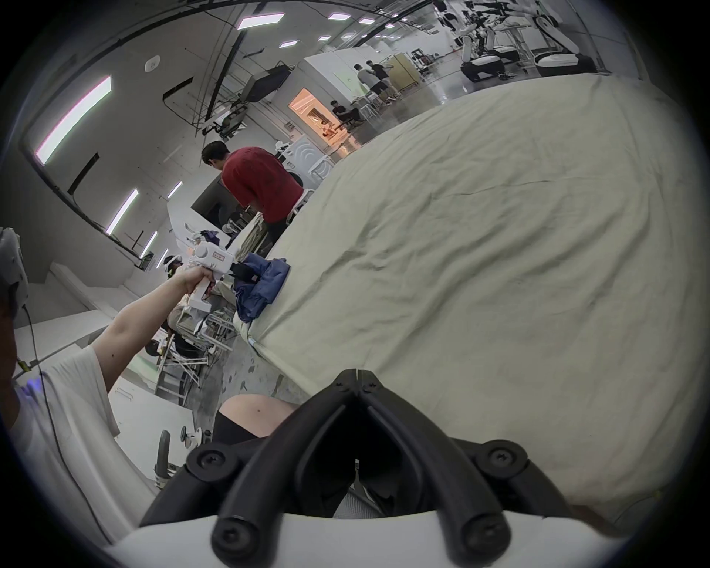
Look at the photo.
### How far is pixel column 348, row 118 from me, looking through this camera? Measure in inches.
213.2in or so.

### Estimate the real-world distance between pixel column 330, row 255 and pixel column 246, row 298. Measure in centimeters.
Best guess: 35.7cm.

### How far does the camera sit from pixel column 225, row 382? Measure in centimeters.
Estimated at 187.4cm.

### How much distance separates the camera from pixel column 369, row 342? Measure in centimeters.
Roughly 27.4cm.

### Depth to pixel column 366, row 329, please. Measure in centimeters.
Its depth is about 29.2cm.

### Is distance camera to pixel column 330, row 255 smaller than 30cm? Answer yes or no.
no

